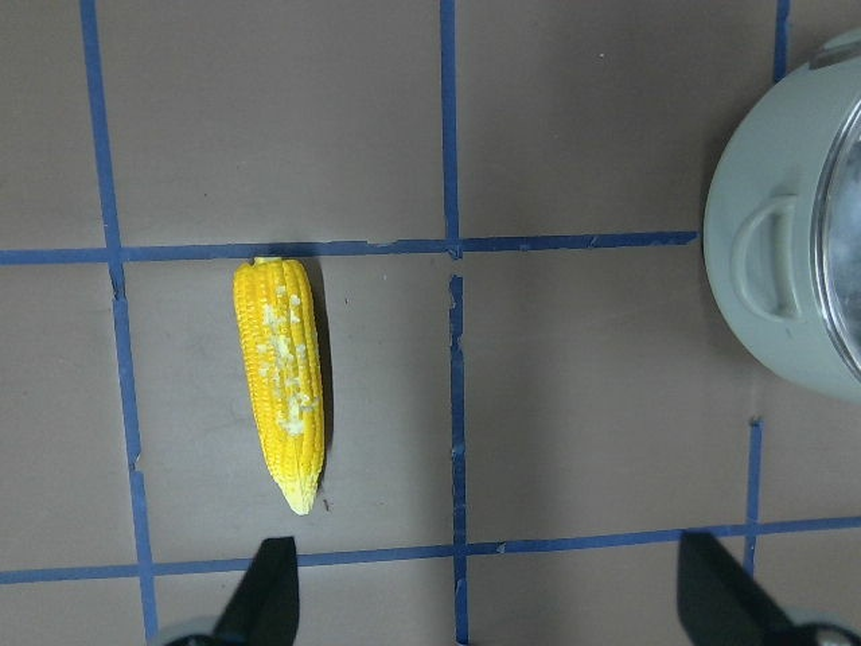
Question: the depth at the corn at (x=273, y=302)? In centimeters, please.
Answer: ~40.2 centimeters.

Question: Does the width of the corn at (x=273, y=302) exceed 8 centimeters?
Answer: No.

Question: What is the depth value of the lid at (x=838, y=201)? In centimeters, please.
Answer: ~33.7 centimeters.

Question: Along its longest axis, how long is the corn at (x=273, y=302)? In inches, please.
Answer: ~7.2 inches.

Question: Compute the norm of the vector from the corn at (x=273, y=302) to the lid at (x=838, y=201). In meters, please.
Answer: ~0.333 meters.

